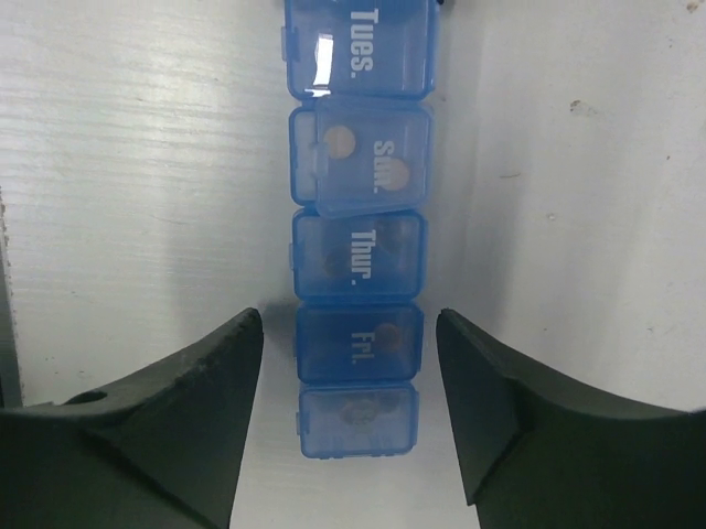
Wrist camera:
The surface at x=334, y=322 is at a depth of 131 mm.
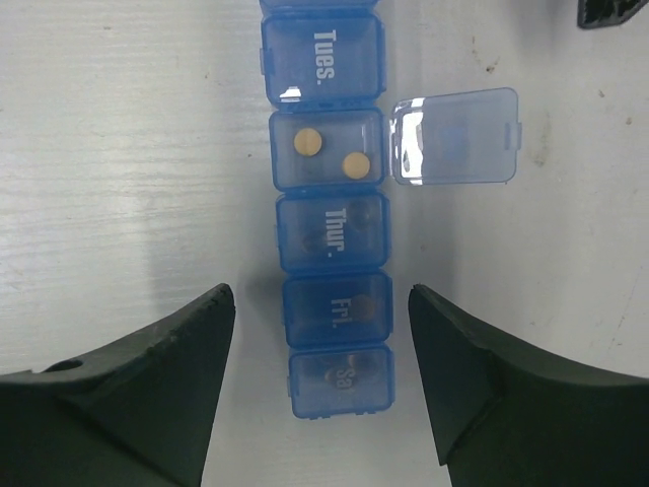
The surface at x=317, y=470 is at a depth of 178 mm.
